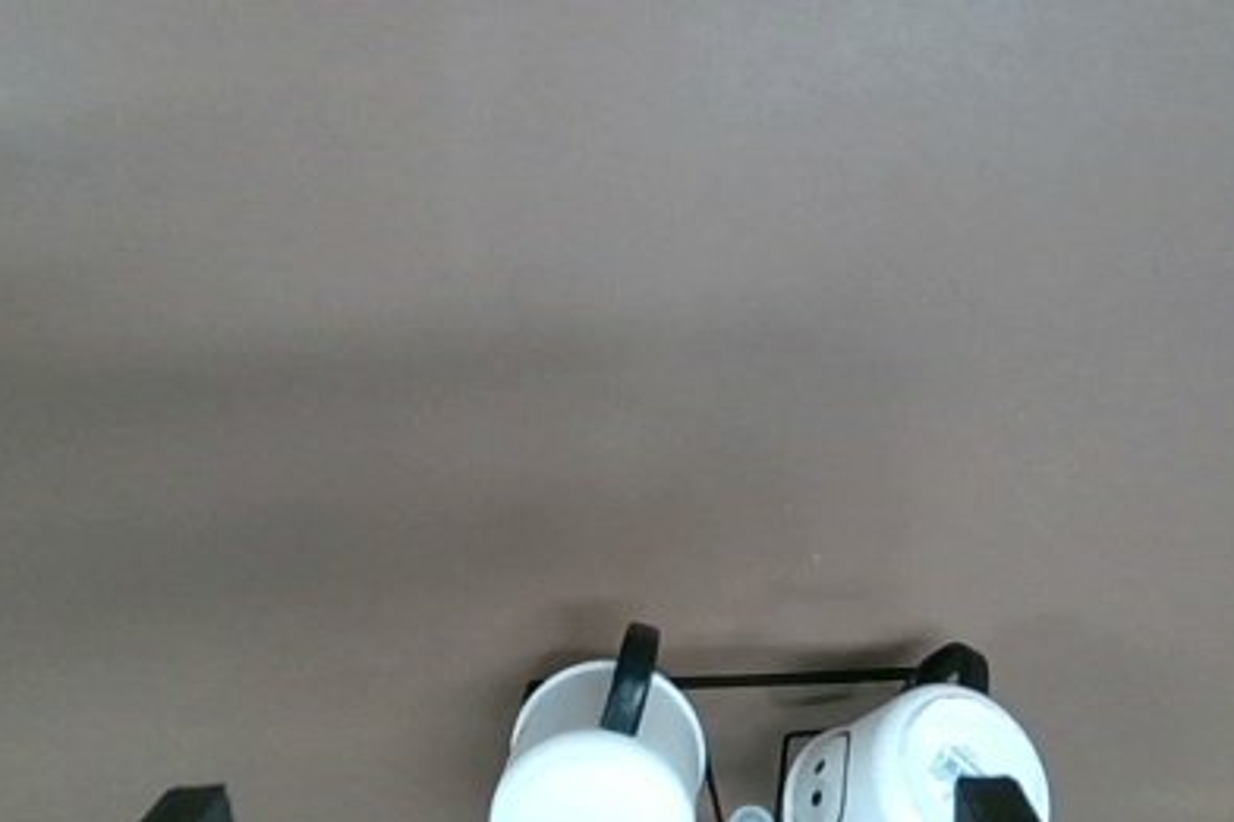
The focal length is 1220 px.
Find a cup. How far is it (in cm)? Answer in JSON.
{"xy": [596, 795], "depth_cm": 50.5}
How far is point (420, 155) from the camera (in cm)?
60.2
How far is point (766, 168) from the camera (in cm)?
60.0
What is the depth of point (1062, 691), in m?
0.65
